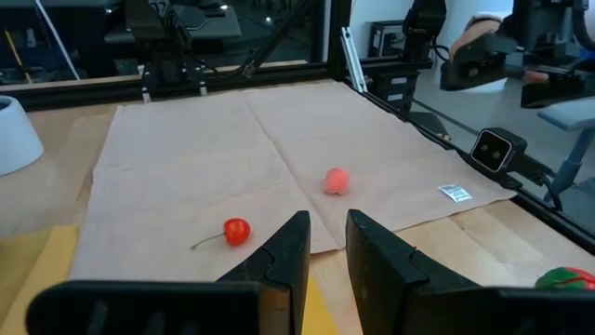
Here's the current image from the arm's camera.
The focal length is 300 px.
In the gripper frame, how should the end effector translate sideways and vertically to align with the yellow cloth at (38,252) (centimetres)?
left by 24.8 centimetres, down by 10.7 centimetres
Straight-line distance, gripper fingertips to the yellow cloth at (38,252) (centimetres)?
30.1 centimetres
